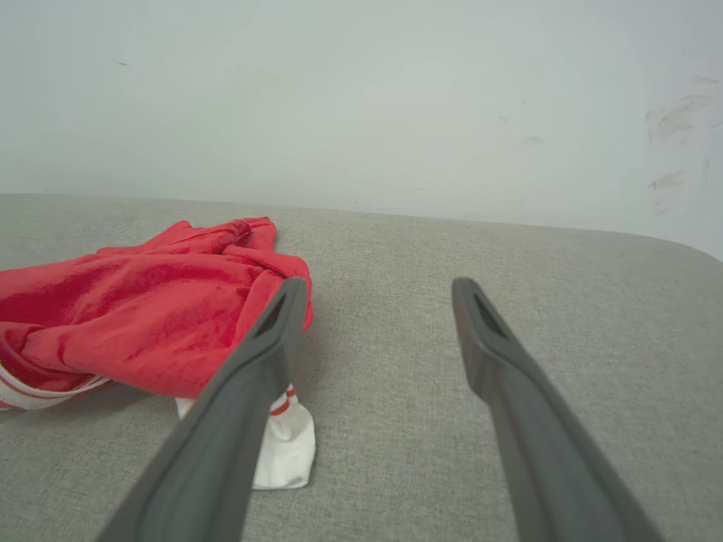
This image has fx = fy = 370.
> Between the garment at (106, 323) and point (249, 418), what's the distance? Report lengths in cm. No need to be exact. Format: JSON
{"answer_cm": 17}
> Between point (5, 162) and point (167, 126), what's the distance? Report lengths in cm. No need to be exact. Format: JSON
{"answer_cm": 40}
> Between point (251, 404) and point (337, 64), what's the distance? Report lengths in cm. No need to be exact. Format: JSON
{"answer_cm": 56}
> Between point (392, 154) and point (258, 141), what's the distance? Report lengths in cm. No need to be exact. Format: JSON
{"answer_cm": 22}
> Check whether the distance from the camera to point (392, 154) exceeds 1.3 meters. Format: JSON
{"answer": false}
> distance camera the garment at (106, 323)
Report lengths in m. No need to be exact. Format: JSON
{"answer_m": 0.20}
